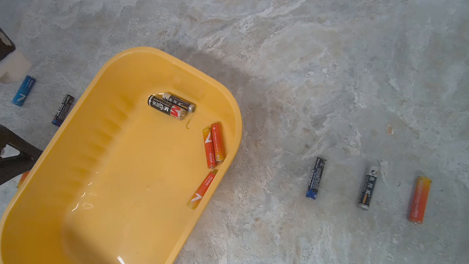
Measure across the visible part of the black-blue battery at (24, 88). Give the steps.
Actual size ≈ 4.4 cm
Opposite edges: (16, 104), (31, 77)
Size in the image = √((31 − 16)² + (104 − 77)²) = 31 px
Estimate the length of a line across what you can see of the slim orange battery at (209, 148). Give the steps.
Actual size ≈ 4.6 cm
Opposite edges: (206, 128), (212, 168)
Size in the image = √((212 − 206)² + (168 − 128)²) = 40 px
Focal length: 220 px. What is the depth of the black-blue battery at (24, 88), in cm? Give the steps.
Depth = focal length × actual size ÷ size in the image = 220 × 4.4 ÷ 31 = 31.2 cm
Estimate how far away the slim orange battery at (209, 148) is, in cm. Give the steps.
Depth = focal length × actual size ÷ size in the image = 220 × 4.6 ÷ 40 = 25.3 cm
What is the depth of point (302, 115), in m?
0.26
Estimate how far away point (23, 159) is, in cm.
25.3
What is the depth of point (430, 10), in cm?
26.2
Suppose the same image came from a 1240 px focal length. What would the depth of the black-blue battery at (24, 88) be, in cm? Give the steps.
Depth = focal length × actual size ÷ size in the image = 1240 × 4.4 ÷ 31 = 176.0 cm
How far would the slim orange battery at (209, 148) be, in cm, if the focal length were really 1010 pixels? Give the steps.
Depth = focal length × actual size ÷ size in the image = 1010 × 4.6 ÷ 40 = 116.2 cm
